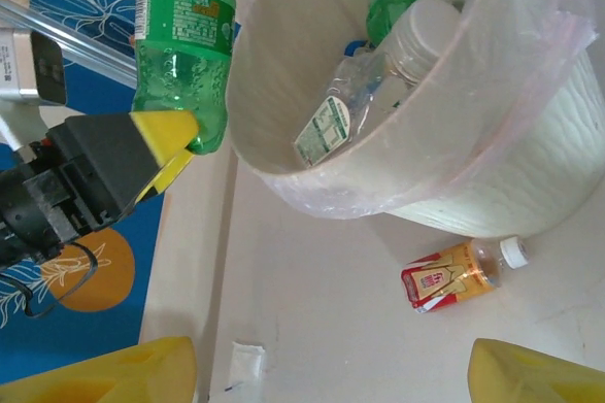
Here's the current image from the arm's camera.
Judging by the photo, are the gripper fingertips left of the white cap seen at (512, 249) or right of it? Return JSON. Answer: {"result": "left"}
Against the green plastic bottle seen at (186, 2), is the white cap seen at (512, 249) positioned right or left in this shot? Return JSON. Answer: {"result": "right"}
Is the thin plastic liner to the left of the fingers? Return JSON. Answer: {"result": false}
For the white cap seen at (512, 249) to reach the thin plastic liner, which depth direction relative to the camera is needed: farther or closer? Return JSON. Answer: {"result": "closer"}
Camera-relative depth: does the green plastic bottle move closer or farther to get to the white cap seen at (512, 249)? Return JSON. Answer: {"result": "farther"}
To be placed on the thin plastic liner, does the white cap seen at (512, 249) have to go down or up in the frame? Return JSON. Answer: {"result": "up"}
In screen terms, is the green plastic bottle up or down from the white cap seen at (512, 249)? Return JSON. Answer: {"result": "up"}
